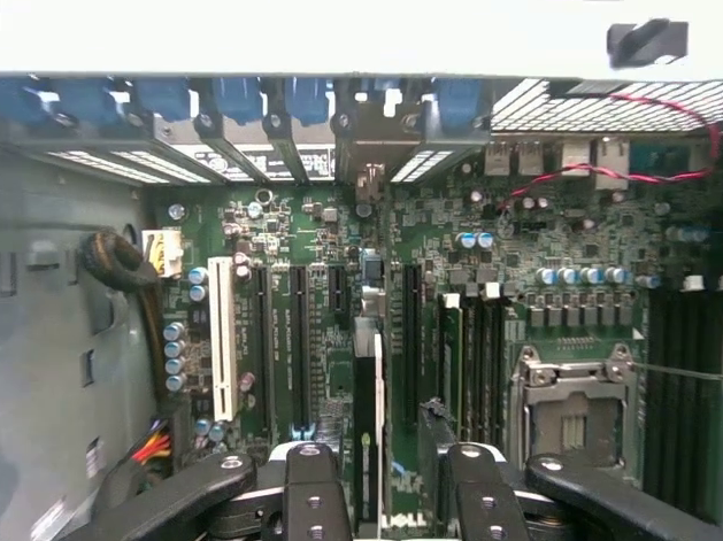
**Question:** From this vantage point, how far off is the surface at column 639, row 242? Give it in cm. Format: JSON
**Answer:** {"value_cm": 25.8}

**Question:** Depth reading at the surface at column 31, row 169? Give it in cm. Format: JSON
**Answer:** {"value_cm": 15.3}

**Question:** distance from camera to the motherboard at column 305, row 225? Give it in cm. Format: JSON
**Answer:** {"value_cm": 24.7}

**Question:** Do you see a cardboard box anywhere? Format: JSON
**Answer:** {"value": false}

